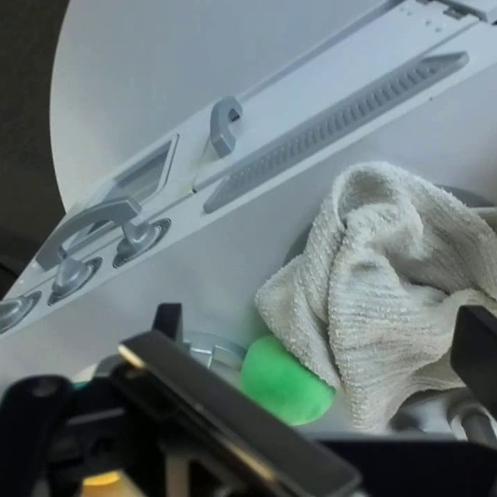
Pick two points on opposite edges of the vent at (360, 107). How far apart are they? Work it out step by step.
Physical size ≈ 17.2 cm
Edge pixels: (211, 195), (454, 53)
Size in pixels = √((454 − 211)² + (195 − 53)²) = 281 px
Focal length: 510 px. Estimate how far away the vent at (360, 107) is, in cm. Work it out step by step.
Distance = focal length × physical size / size in pixels = 510 × 17.2 / 281 = 31.2 cm
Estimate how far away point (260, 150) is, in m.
0.38
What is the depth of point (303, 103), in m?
0.42
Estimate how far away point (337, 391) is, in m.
0.34
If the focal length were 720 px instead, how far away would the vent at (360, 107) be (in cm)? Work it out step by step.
Distance = focal length × physical size / size in pixels = 720 × 17.2 / 281 = 44.1 cm
